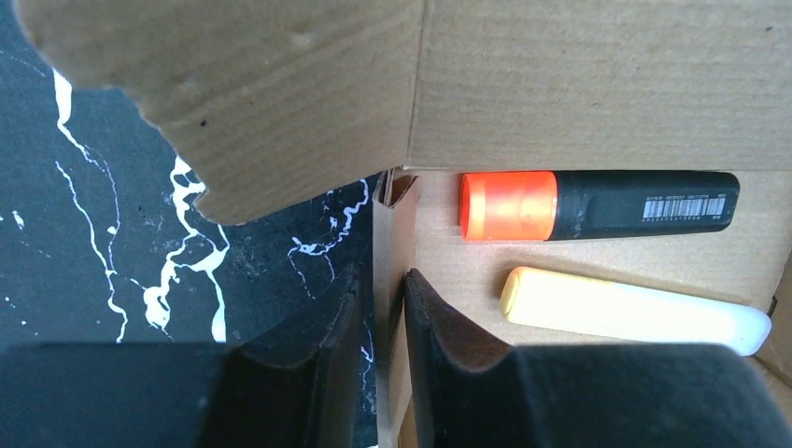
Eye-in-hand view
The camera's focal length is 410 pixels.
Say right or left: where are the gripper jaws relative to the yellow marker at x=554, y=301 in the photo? Left.
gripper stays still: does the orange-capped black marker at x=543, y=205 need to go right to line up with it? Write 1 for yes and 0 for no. 0
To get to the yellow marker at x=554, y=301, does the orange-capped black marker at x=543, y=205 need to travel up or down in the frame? Down.
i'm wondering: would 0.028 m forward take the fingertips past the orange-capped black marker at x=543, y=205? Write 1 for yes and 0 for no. 1
